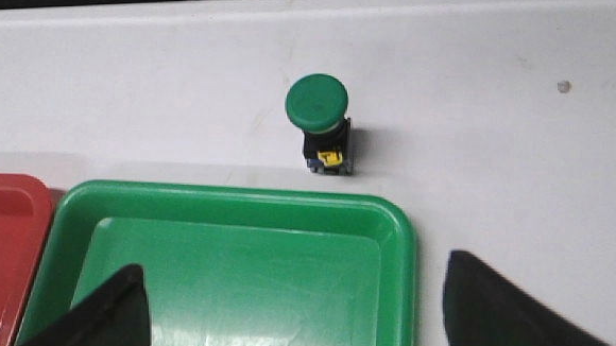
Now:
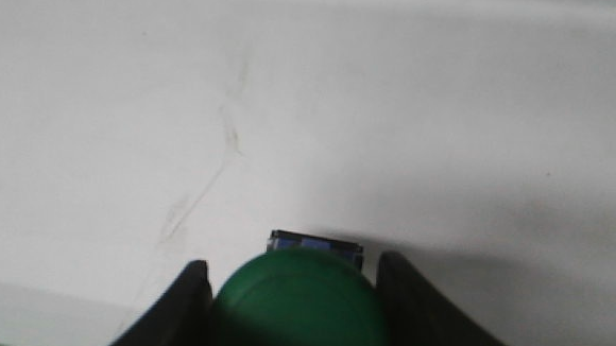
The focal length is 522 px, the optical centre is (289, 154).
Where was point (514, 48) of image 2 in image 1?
[425, 27]
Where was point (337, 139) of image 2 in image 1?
[339, 76]
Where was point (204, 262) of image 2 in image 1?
on the gripper
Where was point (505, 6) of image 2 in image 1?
[419, 10]
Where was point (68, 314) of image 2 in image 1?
[203, 169]
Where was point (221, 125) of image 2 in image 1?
[280, 77]
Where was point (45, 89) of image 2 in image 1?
[189, 71]
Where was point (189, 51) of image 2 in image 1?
[263, 46]
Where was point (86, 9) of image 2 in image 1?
[210, 34]
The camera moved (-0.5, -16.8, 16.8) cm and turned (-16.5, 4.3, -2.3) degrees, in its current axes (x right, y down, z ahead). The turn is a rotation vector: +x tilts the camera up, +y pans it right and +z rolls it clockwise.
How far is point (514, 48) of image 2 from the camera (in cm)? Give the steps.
In image 1: (425, 27)
Lens distortion: small
Corrected for the turn = (425, 27) rotated by (16.5, -4.3, 2.3) degrees = (406, -140)
Shift in y = -140 - 48 = -188 px
Pixels from centre = -140 - 154 = -294 px
Depth = (focal length * move down - pixels from centre * move ahead) / shift = (522 * (-16.8) - (-294) * 16.8) / (-188) = (-8769.6 - (-4939.2)) / (-188) = -3830.4 / (-188) = 20.4 cm
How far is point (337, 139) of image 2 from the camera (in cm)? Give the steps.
In image 1: (339, 76)
Lens distortion: small
Corrected for the turn = (339, 76) rotated by (16.5, -4.3, 2.3) degrees = (309, -87)
Shift in y = -87 - 139 = -226 px
Pixels from centre = -87 - 154 = -241 px
Depth = (focal length * move down - pixels from centre * move ahead) / shift = (522 * (-16.8) - (-241) * 16.8) / (-226) = (-8769.6 - (-4048.8)) / (-226) = -4720.8 / (-226) = 20.9 cm
